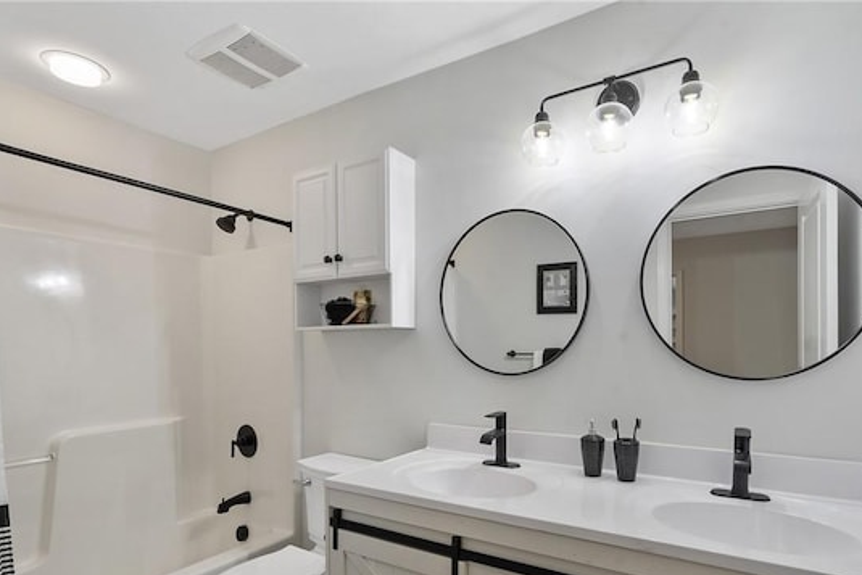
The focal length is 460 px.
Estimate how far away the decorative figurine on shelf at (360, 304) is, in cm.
203.5
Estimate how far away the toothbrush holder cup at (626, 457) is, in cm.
142.9
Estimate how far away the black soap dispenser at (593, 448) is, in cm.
148.9
